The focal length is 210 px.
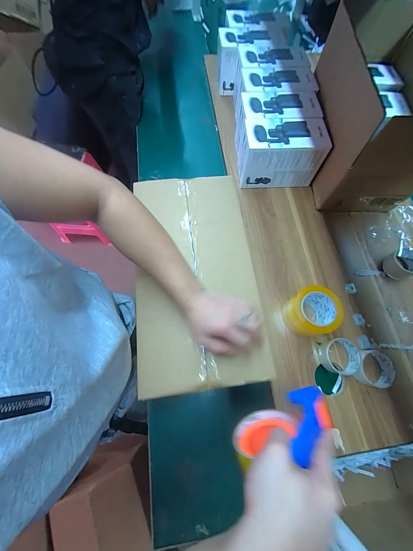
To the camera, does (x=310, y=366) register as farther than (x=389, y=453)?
No

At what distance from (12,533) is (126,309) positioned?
0.352 m

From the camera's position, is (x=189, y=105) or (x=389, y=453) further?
(x=189, y=105)

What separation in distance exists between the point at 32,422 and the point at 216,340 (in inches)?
9.46

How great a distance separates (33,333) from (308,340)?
21.97 inches

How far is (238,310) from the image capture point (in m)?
0.360

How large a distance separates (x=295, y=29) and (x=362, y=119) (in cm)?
72.6

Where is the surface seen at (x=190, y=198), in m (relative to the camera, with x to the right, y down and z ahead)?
(-0.038, -0.191, 0.535)

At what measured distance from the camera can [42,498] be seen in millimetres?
208

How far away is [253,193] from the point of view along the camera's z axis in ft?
2.360

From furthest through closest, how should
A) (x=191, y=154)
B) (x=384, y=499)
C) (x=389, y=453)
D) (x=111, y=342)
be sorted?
(x=191, y=154)
(x=384, y=499)
(x=389, y=453)
(x=111, y=342)

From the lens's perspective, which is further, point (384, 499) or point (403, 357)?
point (384, 499)

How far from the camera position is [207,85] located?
965 mm

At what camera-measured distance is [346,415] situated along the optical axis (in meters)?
0.498

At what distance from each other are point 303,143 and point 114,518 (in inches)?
44.92

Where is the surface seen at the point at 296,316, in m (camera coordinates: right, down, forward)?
(0.223, 0.100, 0.513)

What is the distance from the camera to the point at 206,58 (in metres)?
0.942

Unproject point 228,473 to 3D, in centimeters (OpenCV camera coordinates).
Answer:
(4.7, 39.9, 42.5)

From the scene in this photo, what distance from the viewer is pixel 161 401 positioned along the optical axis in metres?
0.524

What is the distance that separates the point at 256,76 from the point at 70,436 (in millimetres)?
968

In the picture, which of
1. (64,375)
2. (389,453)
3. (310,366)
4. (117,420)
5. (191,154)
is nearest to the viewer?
(64,375)

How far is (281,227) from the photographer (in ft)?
2.193

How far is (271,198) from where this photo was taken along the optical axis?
712 mm
